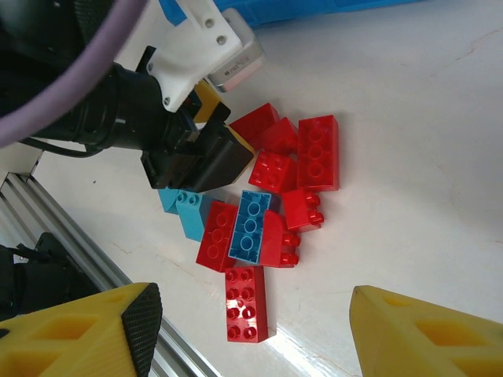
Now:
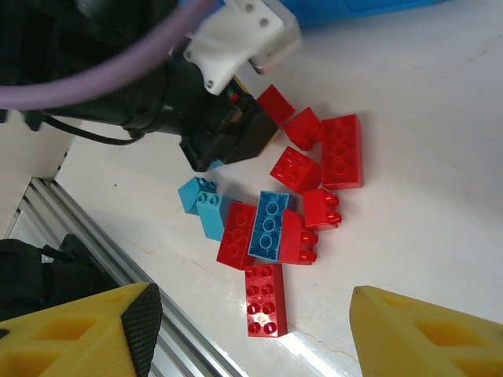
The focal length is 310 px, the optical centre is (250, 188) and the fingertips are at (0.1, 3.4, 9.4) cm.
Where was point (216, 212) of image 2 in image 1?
[196, 212]
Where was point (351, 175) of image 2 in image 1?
[327, 178]
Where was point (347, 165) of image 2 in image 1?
[322, 167]
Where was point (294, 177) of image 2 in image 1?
[274, 179]
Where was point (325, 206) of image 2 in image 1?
[307, 206]
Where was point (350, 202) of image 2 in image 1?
[332, 201]
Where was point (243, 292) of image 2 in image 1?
[223, 295]
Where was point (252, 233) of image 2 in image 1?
[233, 234]
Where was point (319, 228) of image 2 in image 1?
[301, 229]
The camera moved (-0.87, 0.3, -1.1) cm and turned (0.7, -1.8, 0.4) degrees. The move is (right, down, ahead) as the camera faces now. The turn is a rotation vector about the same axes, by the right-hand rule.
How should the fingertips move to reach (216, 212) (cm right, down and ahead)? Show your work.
In image 1: (196, 212)
Lens distortion: small
Without the rotation = (196, 212) rotated by (-0.7, 1.8, -0.4) degrees = (206, 216)
Parallax in x = 206 - 216 = -10 px
Pixels from centre = 206 - 250 = -44 px
Depth = (focal length * move right - pixels from centre * move ahead) / parallax = (310 * (-0.87) - (-44) * (-1.1)) / (-10) = (-269.7 - 48.4) / (-10) = -318.1 / (-10) = 31.8 cm
Right of the camera = (x - centre x) * depth / focal length = (216 - 250) * 31.8 / 310 = -3.5 cm
Down from the camera = (y - centre y) * depth / focal length = (212 - 188) * 31.8 / 310 = 2.5 cm
From the fingertips = (right, down, depth) - fingertips = (-3.5, 2.5, 31.8) - (0.1, 3.4, 9.4) = (-3.6, -0.9, 22.4) cm
Is that point where the fingertips would close? no
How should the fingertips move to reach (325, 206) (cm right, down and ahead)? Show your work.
In image 1: (307, 206)
Lens distortion: small
Without the rotation = (307, 206) rotated by (-0.7, 1.8, -0.4) degrees = (317, 209)
Parallax in x = 317 - 325 = -8 px, too small to triangulate
Depth: about 25.9 cm
Right of the camera = (x - centre x) * depth / focal length = (325 - 250) * 25.9 / 310 = 6.3 cm
Down from the camera = (y - centre y) * depth / focal length = (206 - 188) * 25.9 / 310 = 1.5 cm
From the fingertips = (right, down, depth) - fingertips = (6.3, 1.5, 25.9) - (0.1, 3.4, 9.4) = (6.2, -1.9, 16.5) cm
Is that point where the fingertips would close? no
